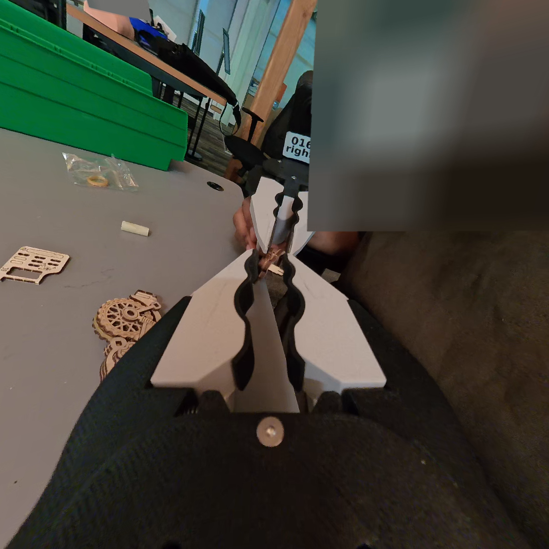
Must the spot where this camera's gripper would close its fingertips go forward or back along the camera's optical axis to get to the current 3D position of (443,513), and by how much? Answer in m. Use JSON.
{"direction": "back", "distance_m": 0.113}

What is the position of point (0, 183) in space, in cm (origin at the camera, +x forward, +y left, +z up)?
(21.1, 25.2, 8.3)

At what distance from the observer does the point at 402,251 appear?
0.238 m

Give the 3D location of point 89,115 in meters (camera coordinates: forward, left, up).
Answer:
(0.299, 0.241, 0.207)

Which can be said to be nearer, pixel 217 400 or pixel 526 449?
pixel 217 400

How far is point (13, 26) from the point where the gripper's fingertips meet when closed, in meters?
0.540

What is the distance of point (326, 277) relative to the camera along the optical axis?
1.503 ft

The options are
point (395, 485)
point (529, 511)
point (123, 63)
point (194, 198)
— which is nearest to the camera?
point (395, 485)

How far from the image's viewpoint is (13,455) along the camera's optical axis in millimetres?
103

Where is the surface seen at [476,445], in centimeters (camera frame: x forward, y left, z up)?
(13.4, -11.8, -9.9)

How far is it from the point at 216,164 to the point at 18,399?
335.7 cm

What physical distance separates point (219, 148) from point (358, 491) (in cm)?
438.1

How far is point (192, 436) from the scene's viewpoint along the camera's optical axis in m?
0.049

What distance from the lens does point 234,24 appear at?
14.887ft

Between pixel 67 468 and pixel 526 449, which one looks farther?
pixel 526 449

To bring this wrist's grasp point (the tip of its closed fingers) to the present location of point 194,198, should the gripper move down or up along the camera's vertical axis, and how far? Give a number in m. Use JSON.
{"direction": "up", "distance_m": 0.112}

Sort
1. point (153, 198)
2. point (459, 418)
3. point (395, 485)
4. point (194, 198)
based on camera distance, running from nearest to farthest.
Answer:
1. point (395, 485)
2. point (459, 418)
3. point (153, 198)
4. point (194, 198)

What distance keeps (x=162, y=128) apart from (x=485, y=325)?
1.465 ft

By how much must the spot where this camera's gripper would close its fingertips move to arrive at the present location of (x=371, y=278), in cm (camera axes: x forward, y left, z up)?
(9.6, -10.5, -1.8)

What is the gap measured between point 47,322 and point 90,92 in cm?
30.1

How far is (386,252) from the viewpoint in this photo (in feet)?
0.828

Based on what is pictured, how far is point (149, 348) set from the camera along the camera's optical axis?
0.073m

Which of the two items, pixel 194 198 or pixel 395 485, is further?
pixel 194 198

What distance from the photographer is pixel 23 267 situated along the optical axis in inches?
6.43

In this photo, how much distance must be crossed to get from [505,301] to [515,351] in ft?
0.112

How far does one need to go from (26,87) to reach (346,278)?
42.6 cm

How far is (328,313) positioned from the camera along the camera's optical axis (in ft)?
0.285
